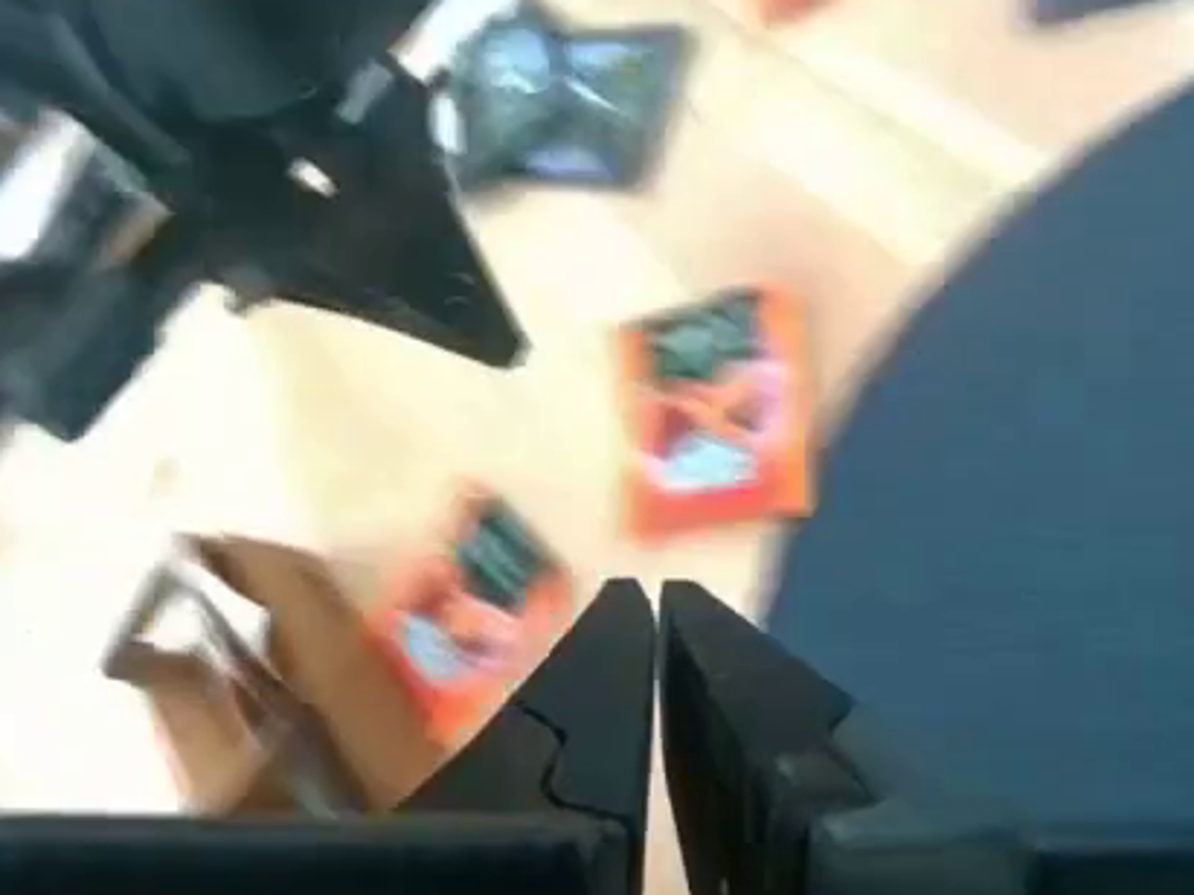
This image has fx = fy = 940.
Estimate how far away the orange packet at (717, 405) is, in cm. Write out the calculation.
Actual size ~ 7.6 cm
Edges: (713, 299), (723, 522)
Size in the image = sqrt((723 - 713)**2 + (522 - 299)**2) = 223 px
Depth = focal length * actual size / size in the image = 940 * 7.6 / 223 = 32.0 cm
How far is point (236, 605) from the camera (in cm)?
31.5
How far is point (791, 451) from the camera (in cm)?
28.6
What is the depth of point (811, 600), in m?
0.270
